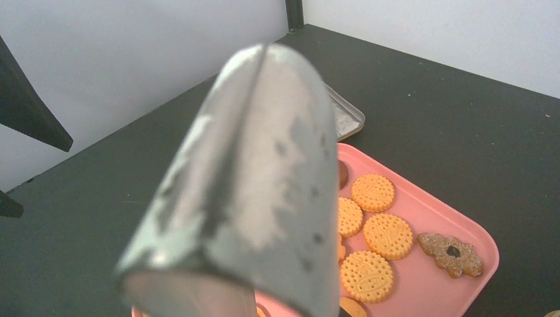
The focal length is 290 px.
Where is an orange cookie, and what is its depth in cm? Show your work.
Pixel: (387, 232)
Endpoints: (364, 236), (412, 236)
Span in the image = 412 − 364 = 48 px
Physical span ≈ 4.6 cm
Depth = focal length × physical span / span in the image = 290 × 4.6 / 48 = 27.8 cm
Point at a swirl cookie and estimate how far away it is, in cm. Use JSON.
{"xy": [457, 260], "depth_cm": 25.7}
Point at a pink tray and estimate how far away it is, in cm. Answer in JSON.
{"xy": [428, 294], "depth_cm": 25.0}
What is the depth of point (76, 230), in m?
0.36
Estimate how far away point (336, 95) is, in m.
0.45
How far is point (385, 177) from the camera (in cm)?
33.8
